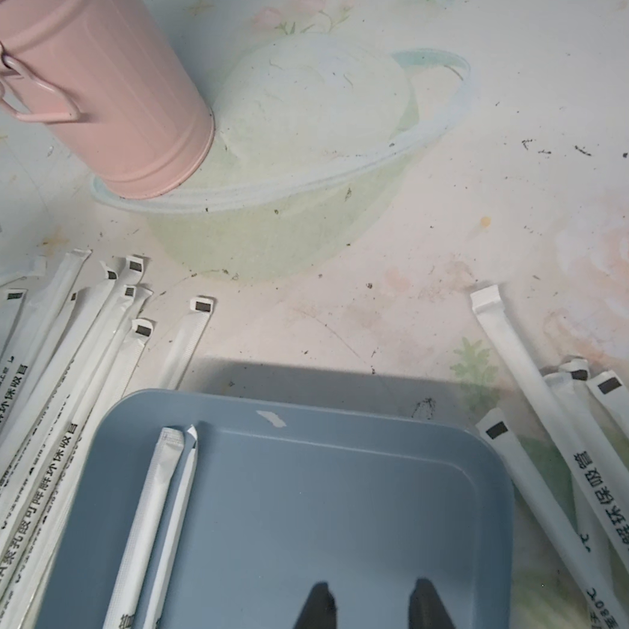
With the gripper as reference, the pink cup near (77, 50) sits to the left.
Along where the gripper points, the separation between its tips and the pink cup near (77, 50) is 186 mm.
